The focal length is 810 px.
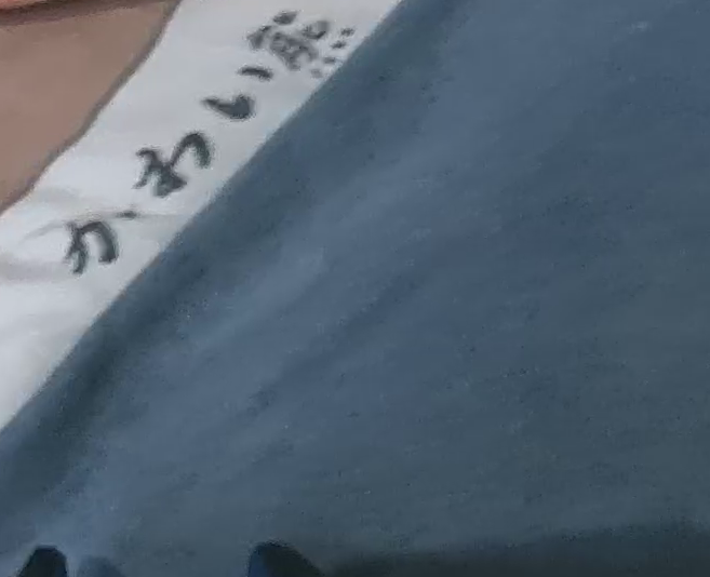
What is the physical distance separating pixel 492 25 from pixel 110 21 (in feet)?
0.34

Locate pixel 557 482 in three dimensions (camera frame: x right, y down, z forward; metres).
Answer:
(0.041, 0.036, 0.152)

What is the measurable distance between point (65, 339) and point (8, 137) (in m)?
0.06

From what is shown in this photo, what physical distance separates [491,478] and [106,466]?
0.08m

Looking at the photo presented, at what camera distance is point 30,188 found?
19.2 centimetres

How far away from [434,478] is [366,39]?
105 mm

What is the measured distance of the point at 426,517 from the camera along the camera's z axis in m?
0.15

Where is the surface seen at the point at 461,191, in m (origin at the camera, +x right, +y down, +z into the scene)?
(0.024, -0.021, 0.176)

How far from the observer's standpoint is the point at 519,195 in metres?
0.17

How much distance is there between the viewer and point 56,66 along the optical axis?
206 mm

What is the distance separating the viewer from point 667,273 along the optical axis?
0.17 metres

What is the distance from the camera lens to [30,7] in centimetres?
21.6

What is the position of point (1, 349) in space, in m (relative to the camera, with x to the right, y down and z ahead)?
(-0.082, 0.014, 0.176)

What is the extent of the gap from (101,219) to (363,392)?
0.08m

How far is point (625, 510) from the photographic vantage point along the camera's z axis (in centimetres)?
14.9

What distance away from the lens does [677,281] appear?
6.52 inches

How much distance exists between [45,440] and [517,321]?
102 mm

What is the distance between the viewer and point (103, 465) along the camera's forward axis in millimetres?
159
